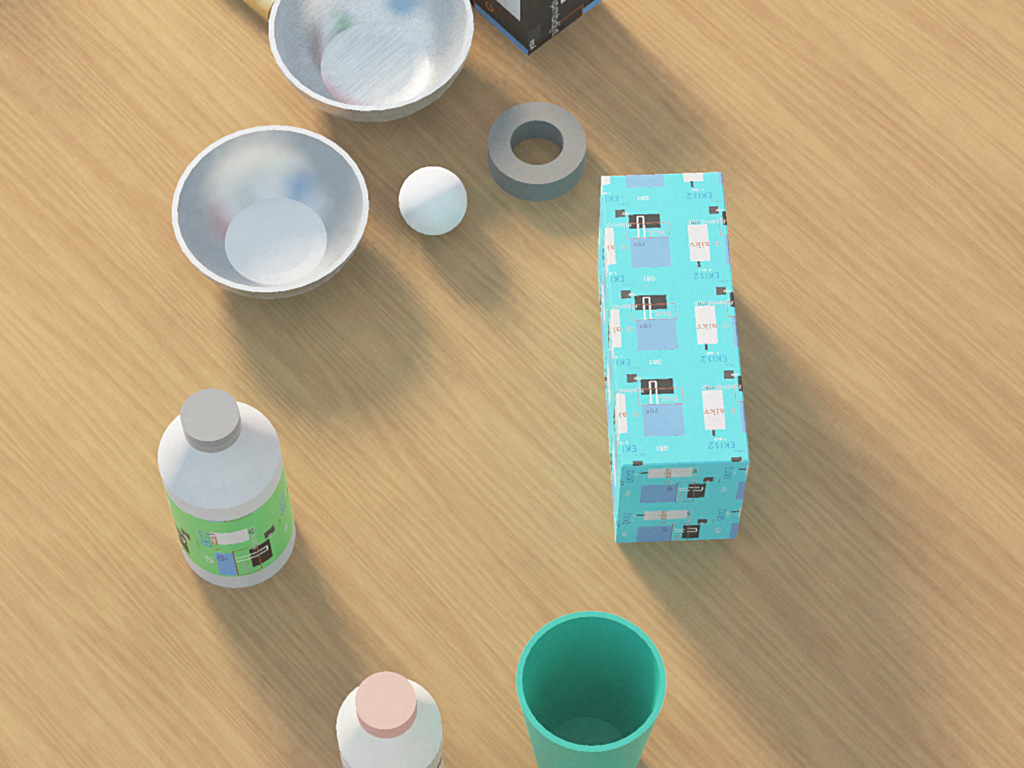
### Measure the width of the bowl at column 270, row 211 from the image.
0.11 m.

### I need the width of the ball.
0.04 m.

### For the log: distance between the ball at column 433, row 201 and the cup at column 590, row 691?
0.31 m.

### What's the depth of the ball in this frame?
1.46 m.

